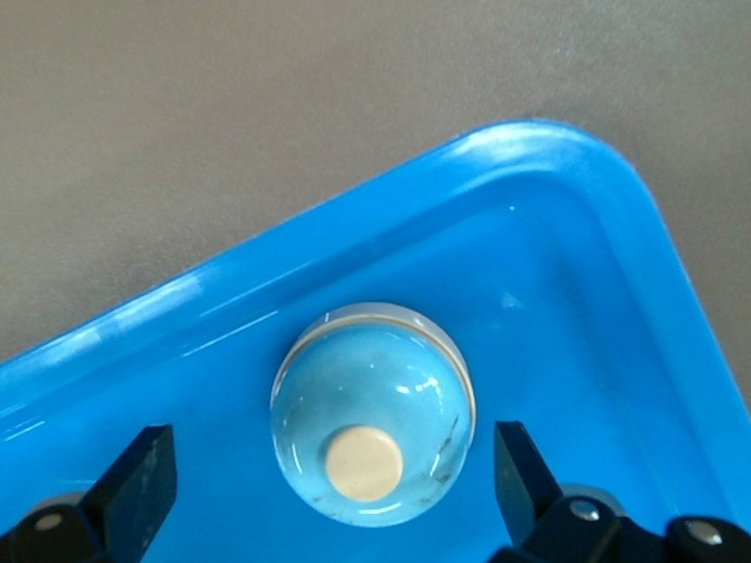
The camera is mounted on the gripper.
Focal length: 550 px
[INFO] estimated width of the bell (cm): 6
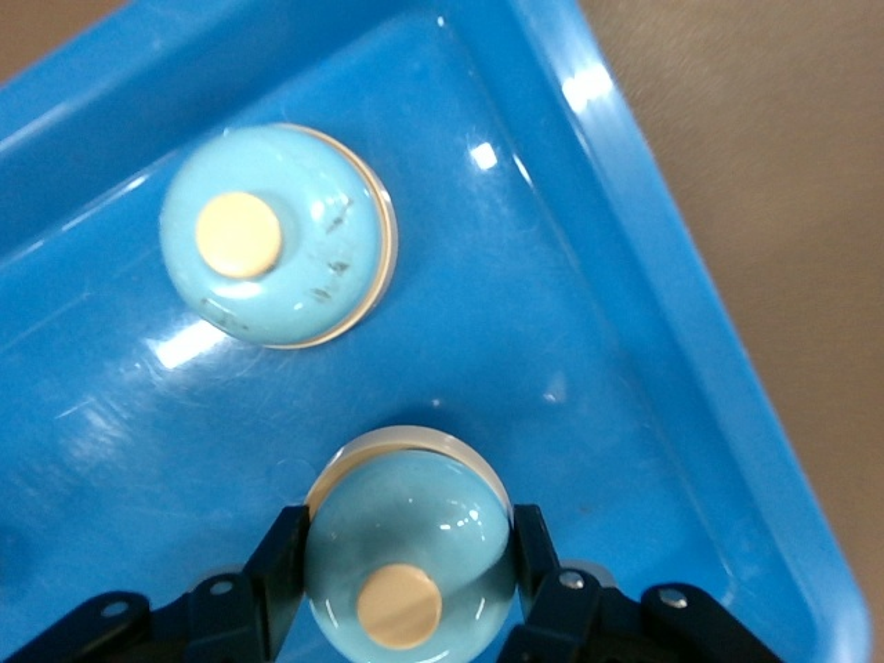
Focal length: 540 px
[INFO] estimated width of the loose bell (cm): 6
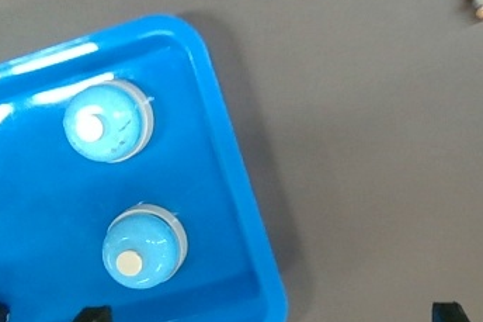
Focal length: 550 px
[INFO] estimated width of the bells (cm): 6
